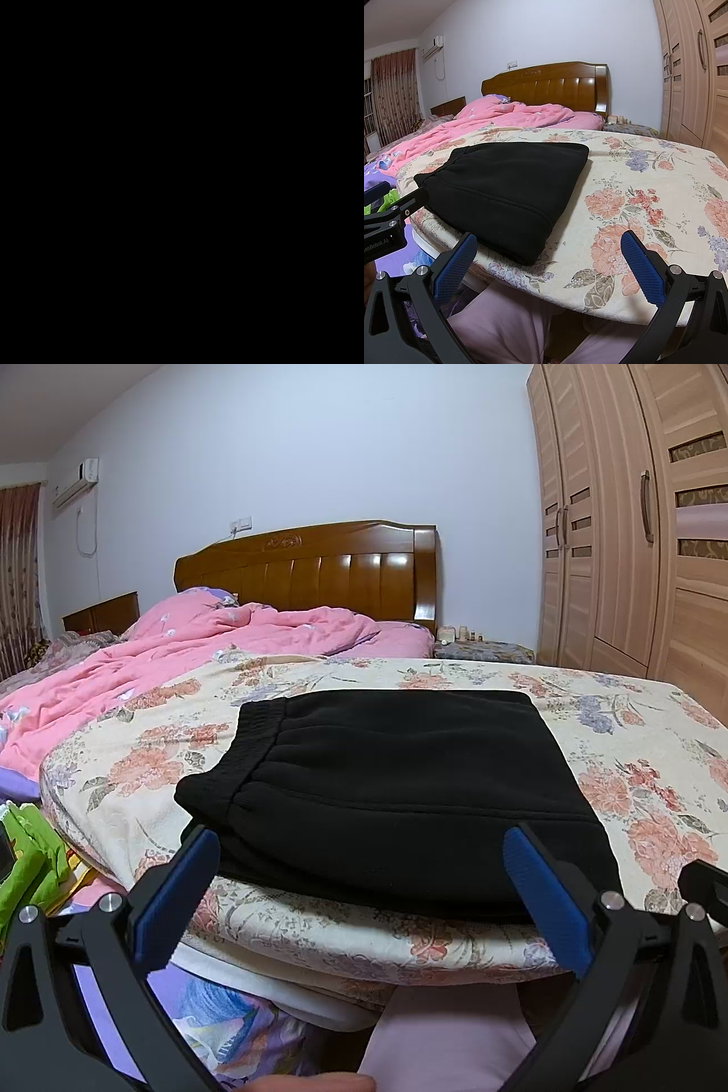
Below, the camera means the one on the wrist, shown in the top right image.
Estimate depth: the pants at pixel [504, 193]. Measure in cm.
23.5

Estimate depth: point [418, 100]. Measure in cm.
315.8

Estimate depth: point [509, 333]. Measure in cm.
21.3

